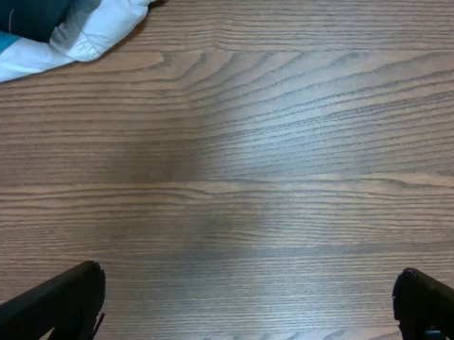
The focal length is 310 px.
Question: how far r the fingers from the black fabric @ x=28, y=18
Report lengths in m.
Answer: 0.237

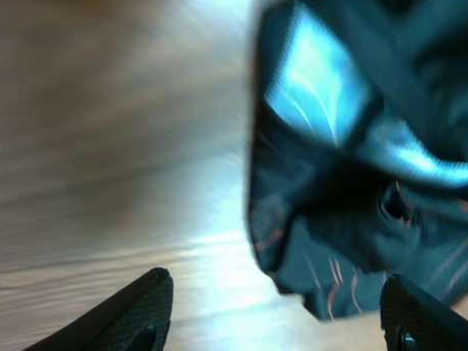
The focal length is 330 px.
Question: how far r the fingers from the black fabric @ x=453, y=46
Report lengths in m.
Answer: 0.153

